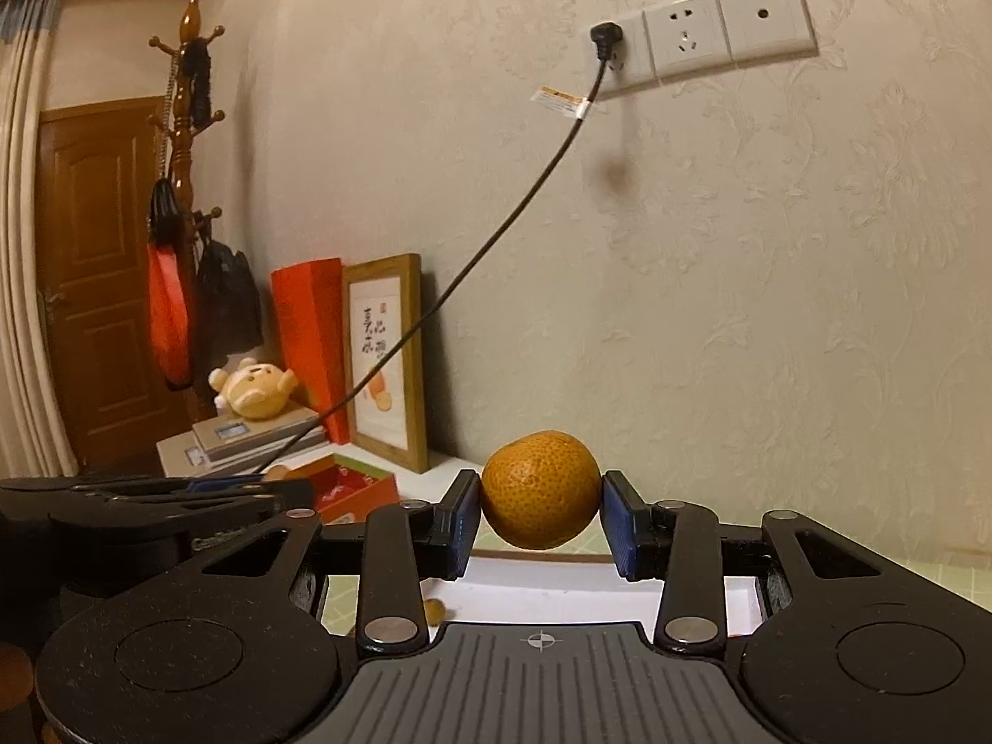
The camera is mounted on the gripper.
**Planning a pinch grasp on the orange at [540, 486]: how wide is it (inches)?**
Roughly 1.3 inches

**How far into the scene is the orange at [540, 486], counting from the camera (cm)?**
Roughly 12.4 centimetres

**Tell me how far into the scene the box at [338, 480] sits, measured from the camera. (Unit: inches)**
Roughly 29.2 inches

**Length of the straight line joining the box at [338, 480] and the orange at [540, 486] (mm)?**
Roughly 714 millimetres

